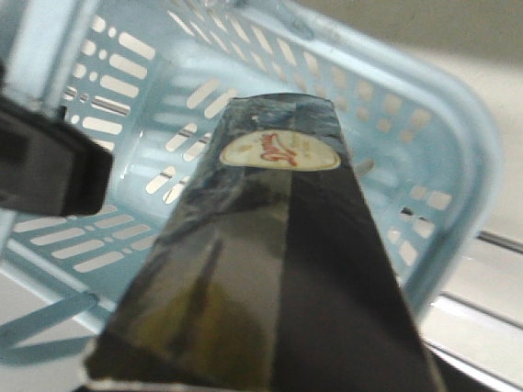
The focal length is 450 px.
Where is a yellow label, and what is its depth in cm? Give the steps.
Location: (267, 149)
Opposite edges: (227, 145), (335, 153)
Apparent span = √((335 − 227)² + (153 − 145)²) = 108 px
Physical span ≈ 3.1 cm
Distance from the camera = focal length × physical span / apparent span = 450 × 3.1 / 108 = 12.9 cm
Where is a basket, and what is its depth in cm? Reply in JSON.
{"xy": [144, 73], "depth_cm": 35.5}
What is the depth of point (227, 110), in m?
0.17
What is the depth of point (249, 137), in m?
0.14
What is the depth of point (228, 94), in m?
0.35
